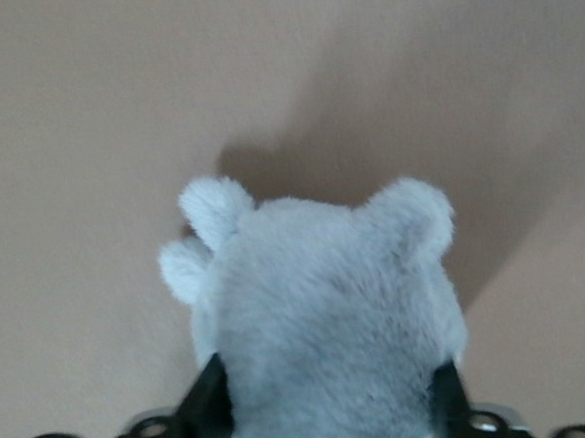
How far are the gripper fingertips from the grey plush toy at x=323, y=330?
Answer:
0.035 m
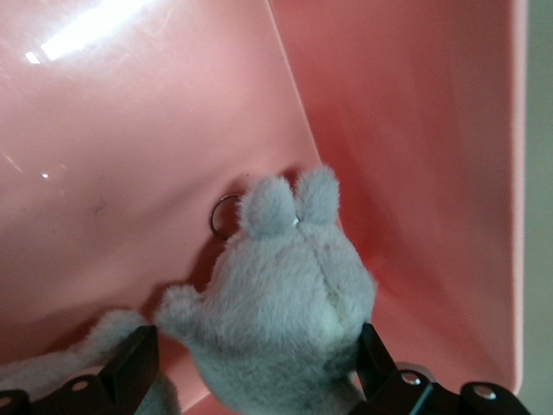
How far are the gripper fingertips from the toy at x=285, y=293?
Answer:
0.050 m
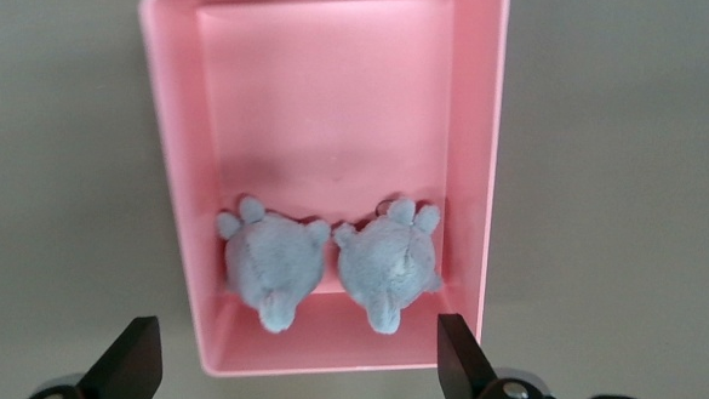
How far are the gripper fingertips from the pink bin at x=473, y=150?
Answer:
0.259 m
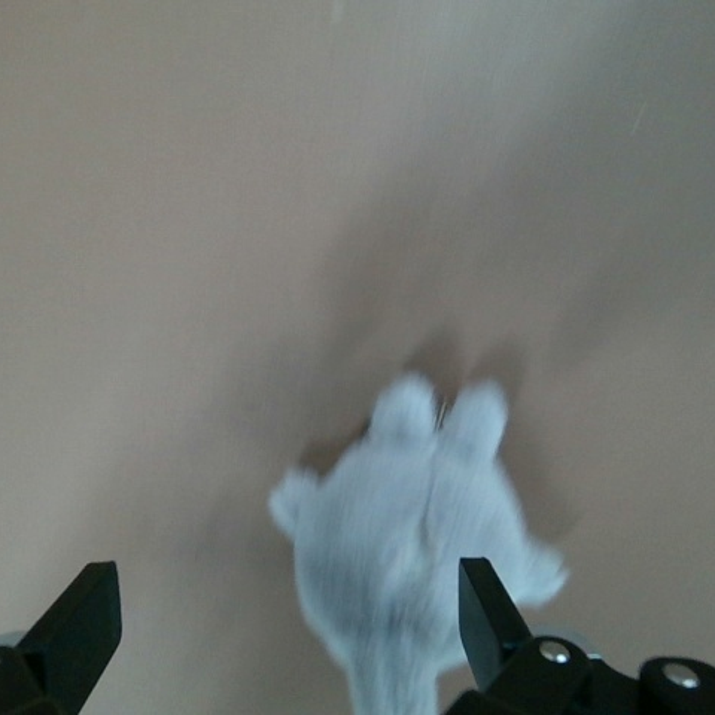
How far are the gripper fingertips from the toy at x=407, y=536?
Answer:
0.069 m
